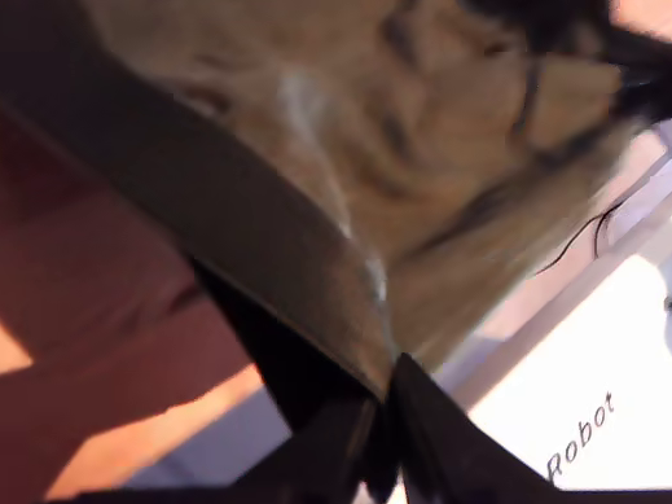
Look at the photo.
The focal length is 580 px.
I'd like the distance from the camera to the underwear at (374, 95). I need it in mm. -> Approximately 243 millimetres.
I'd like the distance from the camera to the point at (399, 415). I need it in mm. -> Approximately 111 millimetres.
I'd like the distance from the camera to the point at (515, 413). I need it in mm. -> Approximately 319 millimetres.
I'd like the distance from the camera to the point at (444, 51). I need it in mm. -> Approximately 263 millimetres.
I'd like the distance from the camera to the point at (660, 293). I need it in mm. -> Approximately 421 millimetres.
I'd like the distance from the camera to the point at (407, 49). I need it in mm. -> Approximately 251 millimetres.
